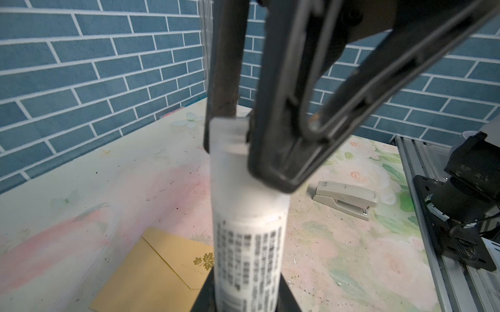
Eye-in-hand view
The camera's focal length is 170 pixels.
A gripper closing on the grey stapler needs an opening of about 49 millimeters.
Comparing the mustard-yellow envelope with the grey stapler, the object at greater depth is the grey stapler.
In the real scene, the mustard-yellow envelope located at x=151, y=270 and the grey stapler located at x=346, y=198 are separated by 339 millimeters, point to point.
